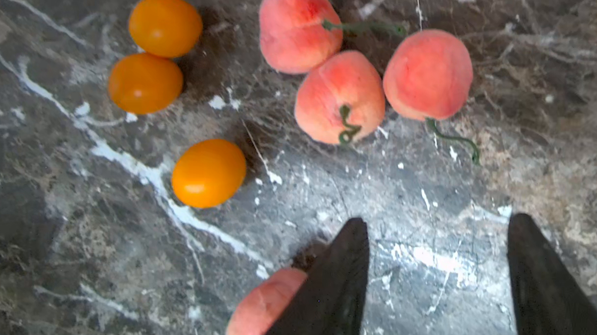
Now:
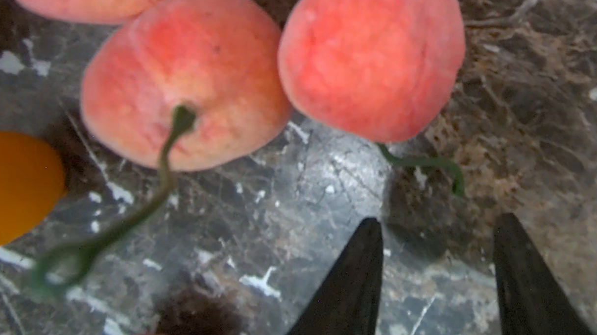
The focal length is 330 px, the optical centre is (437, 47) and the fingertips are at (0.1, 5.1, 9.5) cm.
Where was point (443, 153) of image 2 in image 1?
[466, 138]
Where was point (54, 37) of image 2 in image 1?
[245, 85]
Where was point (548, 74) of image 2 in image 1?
[521, 89]
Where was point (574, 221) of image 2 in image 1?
[545, 176]
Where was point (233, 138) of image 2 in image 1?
[363, 122]
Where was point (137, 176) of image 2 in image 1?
[285, 166]
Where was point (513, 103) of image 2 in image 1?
[503, 106]
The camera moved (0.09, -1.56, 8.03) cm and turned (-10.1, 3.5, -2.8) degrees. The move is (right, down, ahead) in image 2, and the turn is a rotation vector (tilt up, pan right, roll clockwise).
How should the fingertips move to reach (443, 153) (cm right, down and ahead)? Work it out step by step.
In image 1: (466, 138)
Lens distortion: small
With the camera's turn undone = (466, 138) rotated by (10.1, -3.5, 2.8) degrees = (442, 78)
Parallax in y = 78 - 153 = -75 px
Pixels from centre = 78 - 47 = 31 px
Depth = (focal length · move down - pixels from centre · move ahead) / parallax = (330 · (-1.56) - 31 · 8.03) / (-75) = (-514.8 - 248.93) / (-75) = -763.73 / (-75) = 10.2 cm
Right of the camera ≈ 0.2 cm
Down from the camera ≈ 3.1 cm
From the fingertips = (right, down, depth) - fingertips = (0.2, 3.1, 10.2) - (0.1, 5.1, 9.5) = (0.1, -2.0, 0.7) cm
Between the fingers? no
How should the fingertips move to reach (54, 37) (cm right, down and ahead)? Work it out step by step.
In image 1: (245, 85)
Lens distortion: small
With the camera's turn undone = (245, 85) rotated by (10.1, -3.5, 2.8) degrees = (217, 17)
Parallax in x = 217 - 54 = 163 px
Pixels from centre = 217 - 437 = -220 px
Depth = (focal length · move right - pixels from centre · move ahead) / parallax = (330 · 0.09 - (-220) · 8.03) / 163 = (29.7 - (-1766.6)) / 163 = 1796.3 / 163 = 11.0 cm
Right of the camera = (x - centre x) · depth / focal length = (54 - 437) · 11.0 / 330 = -12.8 cm
Down from the camera = (y - centre y) · depth / focal length = (37 - 47) · 11.0 / 330 = -0.3 cm
From the fingertips = (right, down, depth) - fingertips = (-12.8, -0.3, 11.0) - (0.1, 5.1, 9.5) = (-12.9, -5.4, 1.5) cm
Between the fingers? no
